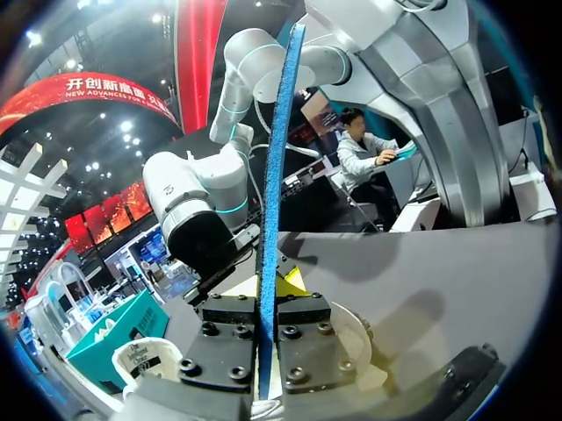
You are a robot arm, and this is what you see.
1. Say the depth of pixel (283, 317). (Unit: centimetres) No need to be exact.
about 7 cm
2. Determine whether the insole seen at (274, 158) is positioned at a distance of less than 20 cm from the camera. True or false?
true
3. which one closer to camera, pixel (169, 197) or pixel (320, 269)?
pixel (169, 197)
